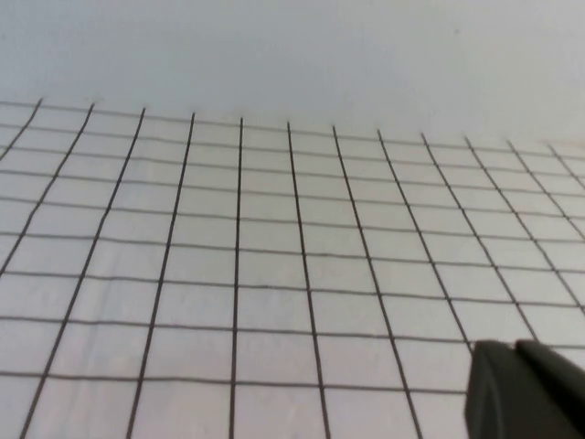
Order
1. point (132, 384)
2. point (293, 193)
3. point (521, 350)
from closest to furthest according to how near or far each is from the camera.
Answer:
point (521, 350) < point (132, 384) < point (293, 193)

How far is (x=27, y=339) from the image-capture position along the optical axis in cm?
29.3

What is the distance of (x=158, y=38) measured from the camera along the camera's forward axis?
481mm

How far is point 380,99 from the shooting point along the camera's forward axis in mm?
527

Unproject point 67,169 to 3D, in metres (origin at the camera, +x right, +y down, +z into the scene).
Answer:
(-0.164, -0.042, 0.420)

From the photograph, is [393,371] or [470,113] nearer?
[393,371]

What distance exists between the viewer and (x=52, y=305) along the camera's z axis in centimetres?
31.4

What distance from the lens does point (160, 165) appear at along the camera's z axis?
44.1cm

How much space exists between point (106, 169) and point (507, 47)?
366 millimetres

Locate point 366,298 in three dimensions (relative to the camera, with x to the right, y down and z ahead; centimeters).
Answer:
(5.2, 4.6, 35.2)

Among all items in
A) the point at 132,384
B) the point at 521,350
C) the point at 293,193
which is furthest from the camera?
the point at 293,193

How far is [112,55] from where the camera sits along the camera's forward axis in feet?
1.597

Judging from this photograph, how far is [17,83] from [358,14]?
1.007ft

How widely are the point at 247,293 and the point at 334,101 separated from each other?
25.4 cm

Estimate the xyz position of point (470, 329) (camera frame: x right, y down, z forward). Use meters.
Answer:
(0.114, 0.064, 0.342)

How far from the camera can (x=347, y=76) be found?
51.1cm

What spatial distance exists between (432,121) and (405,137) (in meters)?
0.035

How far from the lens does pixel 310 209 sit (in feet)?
1.378

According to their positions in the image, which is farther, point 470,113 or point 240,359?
point 470,113

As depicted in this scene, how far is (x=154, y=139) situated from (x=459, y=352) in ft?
0.977

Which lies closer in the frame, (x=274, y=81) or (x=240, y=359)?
(x=240, y=359)

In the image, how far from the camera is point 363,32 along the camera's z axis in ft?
1.598

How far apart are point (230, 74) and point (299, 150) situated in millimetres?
95
